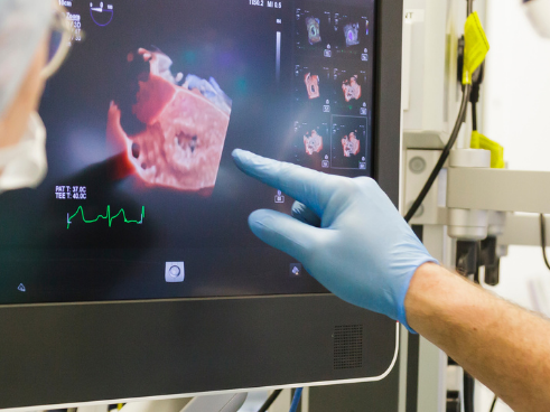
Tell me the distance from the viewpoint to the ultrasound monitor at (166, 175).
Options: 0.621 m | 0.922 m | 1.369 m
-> 0.922 m
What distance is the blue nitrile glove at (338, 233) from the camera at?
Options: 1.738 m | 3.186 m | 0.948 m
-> 0.948 m
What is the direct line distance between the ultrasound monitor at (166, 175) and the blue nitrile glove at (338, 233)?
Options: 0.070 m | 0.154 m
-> 0.154 m
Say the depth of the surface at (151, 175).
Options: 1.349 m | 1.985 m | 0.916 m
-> 0.916 m
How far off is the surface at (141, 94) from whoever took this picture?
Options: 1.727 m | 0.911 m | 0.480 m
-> 0.911 m
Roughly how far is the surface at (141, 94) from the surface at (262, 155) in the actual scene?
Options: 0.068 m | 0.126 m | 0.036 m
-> 0.126 m
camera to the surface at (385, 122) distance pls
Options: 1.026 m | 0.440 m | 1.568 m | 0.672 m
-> 1.026 m
